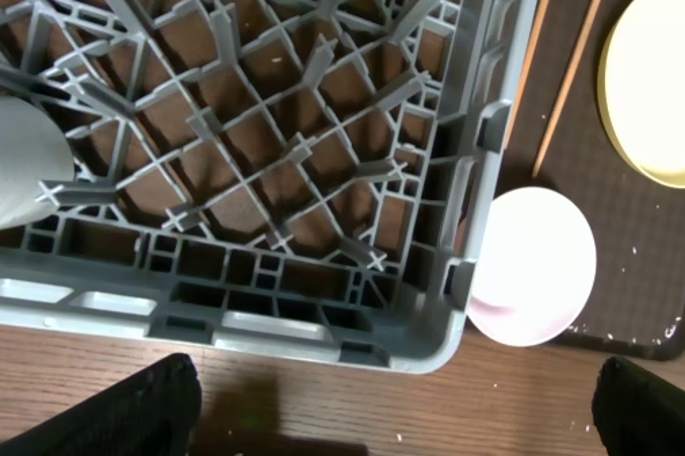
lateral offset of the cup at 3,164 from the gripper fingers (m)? left by 0.183
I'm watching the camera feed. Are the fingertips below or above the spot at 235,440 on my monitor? Above.
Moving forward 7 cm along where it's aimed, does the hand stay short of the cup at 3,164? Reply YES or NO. YES.
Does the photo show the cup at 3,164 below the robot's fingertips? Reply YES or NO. NO.
